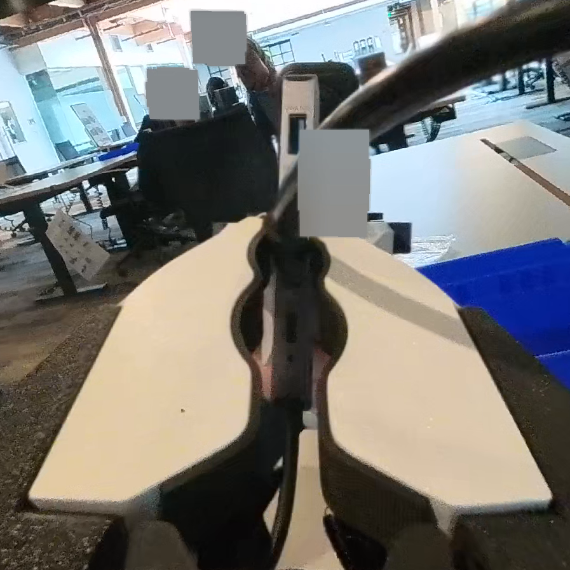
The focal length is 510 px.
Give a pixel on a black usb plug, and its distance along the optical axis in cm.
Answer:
(290, 342), 13.0 cm

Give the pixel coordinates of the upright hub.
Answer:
(297, 117)

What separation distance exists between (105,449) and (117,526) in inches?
0.43

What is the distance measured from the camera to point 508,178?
3.692ft

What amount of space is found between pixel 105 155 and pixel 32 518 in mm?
4852

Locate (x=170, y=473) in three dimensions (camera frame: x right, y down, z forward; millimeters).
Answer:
(-15, 24, 67)

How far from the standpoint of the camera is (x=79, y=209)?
192.73 inches

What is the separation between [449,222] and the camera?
966mm

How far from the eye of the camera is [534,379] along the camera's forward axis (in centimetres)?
8.0

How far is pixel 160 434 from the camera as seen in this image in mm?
71

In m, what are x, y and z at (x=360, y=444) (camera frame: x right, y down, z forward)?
(0.010, 0.022, 0.070)

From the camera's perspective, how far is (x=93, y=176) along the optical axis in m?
3.494

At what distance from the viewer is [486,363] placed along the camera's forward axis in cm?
8.3

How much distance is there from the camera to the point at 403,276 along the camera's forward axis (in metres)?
0.103

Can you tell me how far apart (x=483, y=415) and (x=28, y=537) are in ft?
0.198
